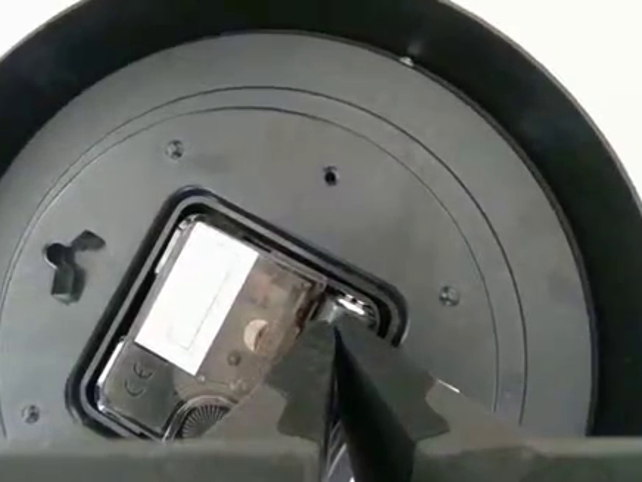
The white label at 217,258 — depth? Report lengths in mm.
123
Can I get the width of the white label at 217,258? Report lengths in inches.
0.7
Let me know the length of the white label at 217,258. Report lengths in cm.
3.5
